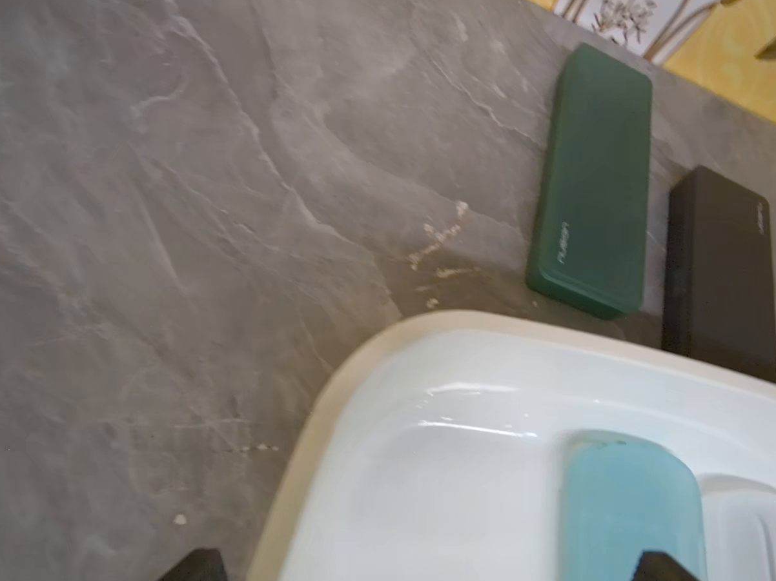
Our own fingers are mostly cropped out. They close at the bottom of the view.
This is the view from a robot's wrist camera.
**Question:** How far above or below the gripper's pointing line does the dark green case at column 587, row 247 sit in the in-hand camera, in metres? Roughly is fine. Use signs: + is down.
**Answer:** -0.01

**Question:** Which direction and how far sideways to align the fingertips with the dark green case at column 587, row 247, in metres? Roughly is fine. Count right as positive.
**Answer:** 0.10

**Question:** The dark green case at column 587, row 247 — how far ahead of the fingertips along the approach axis, in metres? Roughly is fine.
**Answer:** 0.20

